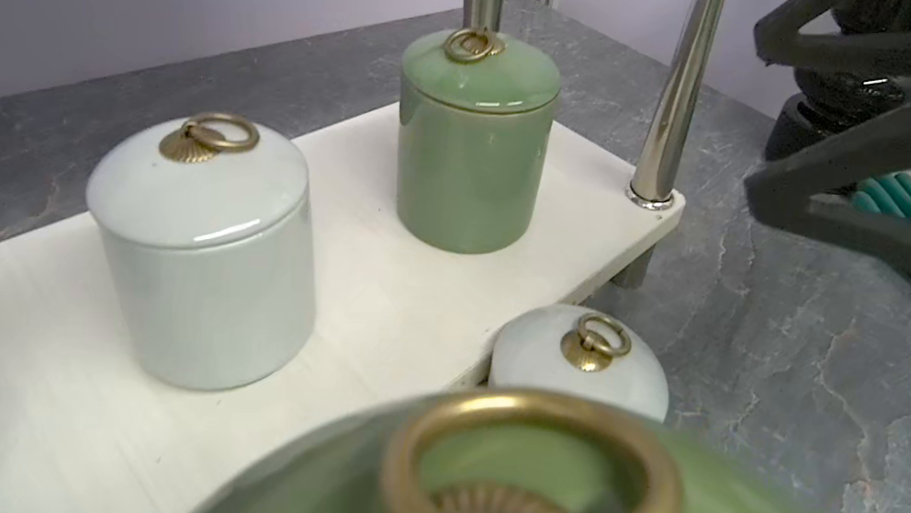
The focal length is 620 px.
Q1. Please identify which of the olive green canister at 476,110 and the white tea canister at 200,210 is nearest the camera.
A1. white tea canister

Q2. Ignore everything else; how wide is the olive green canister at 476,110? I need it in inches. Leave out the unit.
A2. 2.9

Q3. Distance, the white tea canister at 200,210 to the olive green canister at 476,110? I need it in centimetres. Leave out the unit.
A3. 12.7

